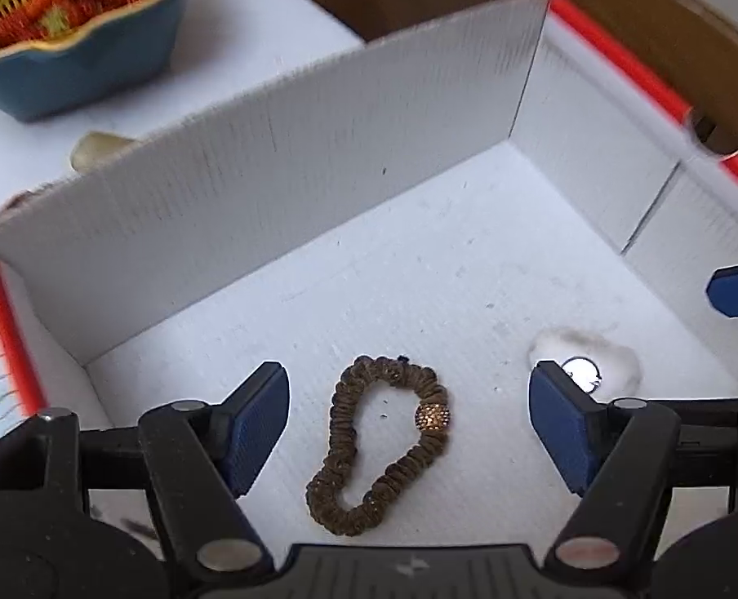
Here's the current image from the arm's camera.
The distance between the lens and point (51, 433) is 3.5 in.
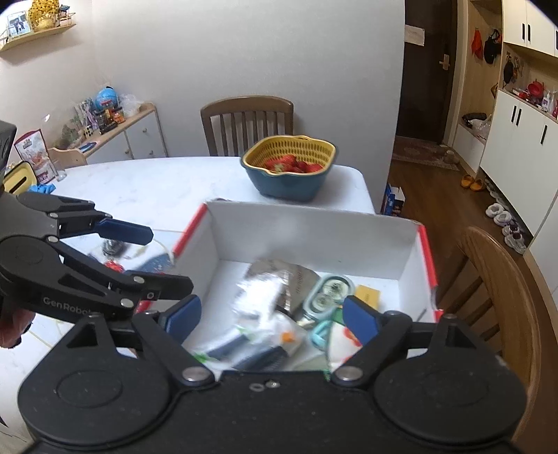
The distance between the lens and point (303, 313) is 12.1 in.
